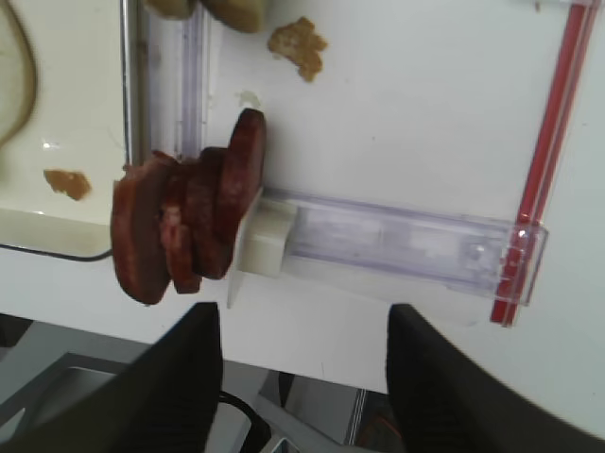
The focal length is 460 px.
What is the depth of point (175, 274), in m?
0.187
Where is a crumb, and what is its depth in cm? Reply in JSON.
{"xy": [295, 41], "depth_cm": 20.6}
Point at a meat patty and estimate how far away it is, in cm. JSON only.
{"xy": [139, 259], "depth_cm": 17.4}
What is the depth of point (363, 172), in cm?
21.9
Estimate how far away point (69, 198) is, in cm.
24.6
